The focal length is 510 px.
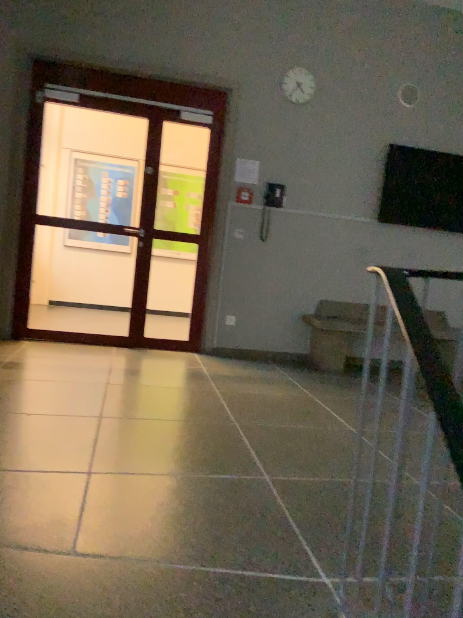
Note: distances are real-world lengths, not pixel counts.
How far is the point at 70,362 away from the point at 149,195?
1.68 metres

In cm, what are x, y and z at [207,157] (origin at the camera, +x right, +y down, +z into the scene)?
(-21, -133, 469)

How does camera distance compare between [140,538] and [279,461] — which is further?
[279,461]

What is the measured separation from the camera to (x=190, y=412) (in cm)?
289

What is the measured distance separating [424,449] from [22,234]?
3.95 m

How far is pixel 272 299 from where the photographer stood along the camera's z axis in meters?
4.87

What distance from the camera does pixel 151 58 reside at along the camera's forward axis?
4465 millimetres

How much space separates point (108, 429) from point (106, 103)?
3110 mm

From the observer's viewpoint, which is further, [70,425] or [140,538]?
[70,425]

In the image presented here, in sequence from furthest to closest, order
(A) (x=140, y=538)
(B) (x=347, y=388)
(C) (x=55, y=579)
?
(B) (x=347, y=388) > (A) (x=140, y=538) > (C) (x=55, y=579)

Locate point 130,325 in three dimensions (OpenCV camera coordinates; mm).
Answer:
(-923, 217, 4703)

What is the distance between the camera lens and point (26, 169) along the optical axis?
4.38m

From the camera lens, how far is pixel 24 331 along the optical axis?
446cm

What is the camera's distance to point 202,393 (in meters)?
3.34

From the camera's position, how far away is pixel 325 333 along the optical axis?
15.0 ft

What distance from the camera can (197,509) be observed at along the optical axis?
1788 millimetres

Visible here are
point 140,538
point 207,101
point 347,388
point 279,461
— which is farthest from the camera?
point 207,101

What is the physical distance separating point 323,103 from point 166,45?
150cm

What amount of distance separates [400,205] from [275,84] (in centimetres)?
163

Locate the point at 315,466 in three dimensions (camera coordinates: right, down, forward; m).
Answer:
(0.38, 0.73, 2.28)

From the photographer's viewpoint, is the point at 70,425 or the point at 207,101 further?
the point at 207,101

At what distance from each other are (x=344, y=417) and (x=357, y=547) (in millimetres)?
1537

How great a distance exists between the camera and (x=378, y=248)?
16.2 ft
